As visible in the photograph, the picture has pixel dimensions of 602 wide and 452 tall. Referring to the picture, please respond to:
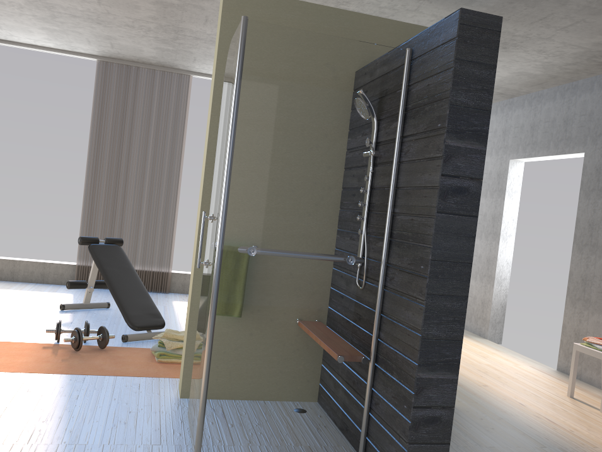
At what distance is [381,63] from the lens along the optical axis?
2.72 m

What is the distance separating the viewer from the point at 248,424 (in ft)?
8.69

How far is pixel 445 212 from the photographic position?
2.39 meters

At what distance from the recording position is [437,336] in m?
2.41

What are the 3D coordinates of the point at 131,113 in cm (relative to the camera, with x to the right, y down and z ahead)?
(-205, -136, 674)

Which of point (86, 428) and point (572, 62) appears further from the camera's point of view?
point (572, 62)

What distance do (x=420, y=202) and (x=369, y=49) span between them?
79 cm

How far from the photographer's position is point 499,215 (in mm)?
6420

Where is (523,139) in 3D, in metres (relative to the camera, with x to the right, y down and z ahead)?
(2.43, -0.95, 6.14)

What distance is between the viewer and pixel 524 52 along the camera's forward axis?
4.76m

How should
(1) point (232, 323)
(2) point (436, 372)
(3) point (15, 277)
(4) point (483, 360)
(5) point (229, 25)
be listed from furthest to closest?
(3) point (15, 277) > (4) point (483, 360) > (5) point (229, 25) > (1) point (232, 323) > (2) point (436, 372)

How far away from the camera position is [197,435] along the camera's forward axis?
8.51ft

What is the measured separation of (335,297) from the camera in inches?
107

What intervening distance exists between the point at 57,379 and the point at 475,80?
297 centimetres

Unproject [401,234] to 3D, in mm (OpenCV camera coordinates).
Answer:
(478, 42, 2676)

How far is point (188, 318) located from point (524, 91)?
456cm

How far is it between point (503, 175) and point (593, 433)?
3.39 meters

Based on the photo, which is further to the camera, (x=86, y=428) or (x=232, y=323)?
(x=86, y=428)

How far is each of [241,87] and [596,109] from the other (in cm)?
398

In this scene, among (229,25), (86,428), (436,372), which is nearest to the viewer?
(436,372)

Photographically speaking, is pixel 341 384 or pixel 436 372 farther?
pixel 341 384

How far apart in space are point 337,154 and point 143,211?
15.3 ft

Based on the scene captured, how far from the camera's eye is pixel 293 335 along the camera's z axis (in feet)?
8.80
